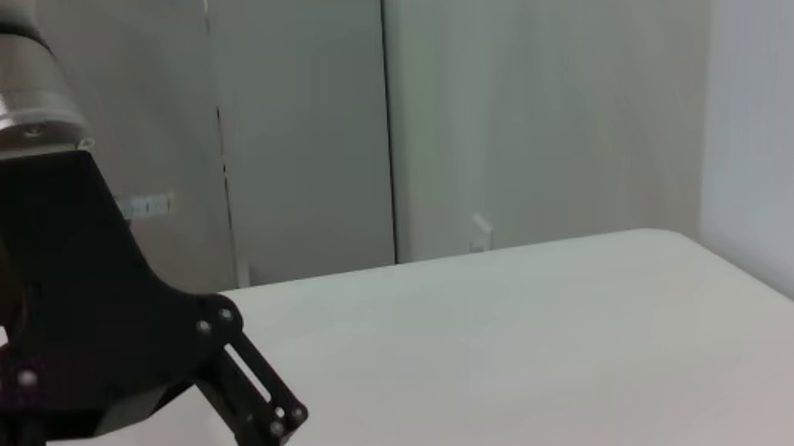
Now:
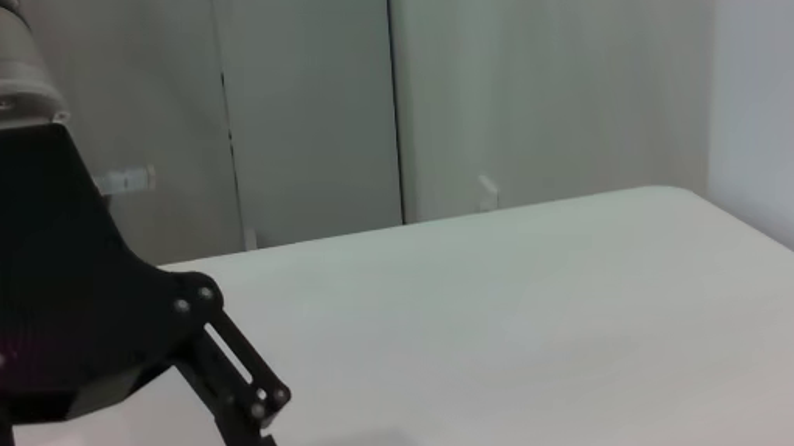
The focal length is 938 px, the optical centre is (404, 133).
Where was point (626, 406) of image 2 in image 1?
[623, 440]
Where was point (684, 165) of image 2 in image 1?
[676, 208]
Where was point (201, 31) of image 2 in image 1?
[200, 67]
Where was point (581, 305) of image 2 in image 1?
[579, 342]
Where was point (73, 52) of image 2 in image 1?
[74, 85]
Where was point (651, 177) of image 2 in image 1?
[644, 220]
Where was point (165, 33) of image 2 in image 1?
[165, 68]
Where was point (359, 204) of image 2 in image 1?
[352, 241]
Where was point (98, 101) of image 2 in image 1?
[97, 134]
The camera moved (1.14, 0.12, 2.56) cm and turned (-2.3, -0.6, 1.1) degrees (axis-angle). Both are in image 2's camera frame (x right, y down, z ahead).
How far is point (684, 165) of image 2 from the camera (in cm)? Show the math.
Same point in image 1: (676, 208)
Lens distortion: small
With the camera's turn undone = (676, 208) rotated by (2.3, 0.6, -1.1) degrees = (687, 165)
Shift in x = 687 - 684 = 3 px, too small to triangulate
Depth ≈ 110.1 cm
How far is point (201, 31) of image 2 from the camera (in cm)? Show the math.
Same point in image 1: (200, 67)
Lens distortion: small
With the camera's turn undone = (200, 67) rotated by (2.3, 0.6, -1.1) degrees = (208, 33)
Shift in x = 208 - 201 = 7 px, too small to triangulate
Depth ≈ 210.2 cm
